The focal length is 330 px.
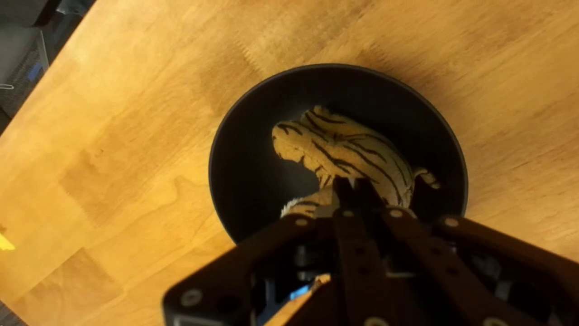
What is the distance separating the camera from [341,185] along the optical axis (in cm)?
15.7

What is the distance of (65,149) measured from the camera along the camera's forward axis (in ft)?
1.149

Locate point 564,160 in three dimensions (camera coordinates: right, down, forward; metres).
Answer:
(0.197, -0.003, 0.240)

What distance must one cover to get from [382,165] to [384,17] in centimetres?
11.0

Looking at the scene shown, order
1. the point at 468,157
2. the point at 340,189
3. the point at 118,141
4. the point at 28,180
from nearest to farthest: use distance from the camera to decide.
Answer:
the point at 340,189
the point at 468,157
the point at 118,141
the point at 28,180

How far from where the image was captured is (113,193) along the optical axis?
0.359 meters

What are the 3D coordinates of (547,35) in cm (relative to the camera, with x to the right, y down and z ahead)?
(16.5, -8.3, 21.3)

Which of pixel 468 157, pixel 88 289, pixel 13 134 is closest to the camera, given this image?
pixel 468 157

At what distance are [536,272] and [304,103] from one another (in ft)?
0.600

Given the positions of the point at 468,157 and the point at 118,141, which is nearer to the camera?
the point at 468,157

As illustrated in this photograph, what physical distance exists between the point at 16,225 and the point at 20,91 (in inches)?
44.94

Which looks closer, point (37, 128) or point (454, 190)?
point (454, 190)

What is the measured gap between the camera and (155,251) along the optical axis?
0.378 m

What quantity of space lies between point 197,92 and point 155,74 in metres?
0.041

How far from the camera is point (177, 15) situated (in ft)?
0.873

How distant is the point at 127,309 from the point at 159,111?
11.29 inches

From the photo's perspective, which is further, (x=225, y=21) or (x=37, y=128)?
(x=37, y=128)

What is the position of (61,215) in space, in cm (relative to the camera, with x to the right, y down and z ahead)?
(-27.1, 6.0, 39.2)

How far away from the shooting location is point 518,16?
0.213 metres

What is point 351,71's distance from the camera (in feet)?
0.621

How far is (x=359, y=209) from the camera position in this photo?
5.44 inches

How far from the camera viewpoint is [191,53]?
27.6cm

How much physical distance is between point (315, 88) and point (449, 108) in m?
0.101
